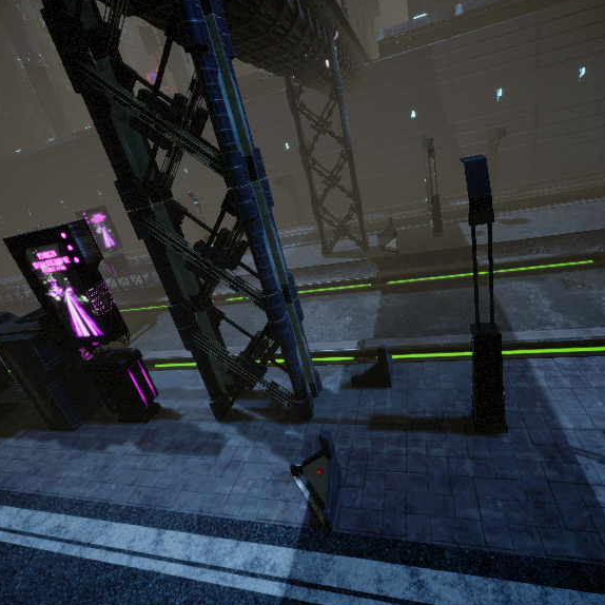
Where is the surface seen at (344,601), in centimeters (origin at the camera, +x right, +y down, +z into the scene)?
(66, 459, 538)

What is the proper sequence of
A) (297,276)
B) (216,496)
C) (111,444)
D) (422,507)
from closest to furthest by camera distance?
(422,507), (216,496), (111,444), (297,276)

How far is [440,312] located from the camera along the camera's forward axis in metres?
14.3

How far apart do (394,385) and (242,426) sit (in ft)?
14.2

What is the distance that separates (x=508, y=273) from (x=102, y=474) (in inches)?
682

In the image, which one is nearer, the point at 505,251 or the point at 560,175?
the point at 505,251

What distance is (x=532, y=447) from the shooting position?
6.75m

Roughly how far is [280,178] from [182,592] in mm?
28499

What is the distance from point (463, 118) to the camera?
1064 inches

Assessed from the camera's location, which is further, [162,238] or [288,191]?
[288,191]

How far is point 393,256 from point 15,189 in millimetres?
49496

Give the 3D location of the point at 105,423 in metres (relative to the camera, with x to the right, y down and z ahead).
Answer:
(-6.20, 3.80, 11.15)

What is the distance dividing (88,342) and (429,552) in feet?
31.3

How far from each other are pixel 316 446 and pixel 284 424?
1.26 m

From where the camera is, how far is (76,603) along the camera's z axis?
6.43m

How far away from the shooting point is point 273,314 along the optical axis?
7.63m

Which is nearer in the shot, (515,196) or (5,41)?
(515,196)

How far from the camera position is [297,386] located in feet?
28.1

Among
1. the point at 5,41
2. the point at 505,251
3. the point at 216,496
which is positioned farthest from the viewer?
the point at 5,41

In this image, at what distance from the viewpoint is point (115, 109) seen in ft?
24.3

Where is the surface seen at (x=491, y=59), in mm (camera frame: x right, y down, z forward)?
(14534, -18640, 24466)

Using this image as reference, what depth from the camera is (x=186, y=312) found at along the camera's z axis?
849cm

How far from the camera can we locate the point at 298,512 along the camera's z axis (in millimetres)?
6835
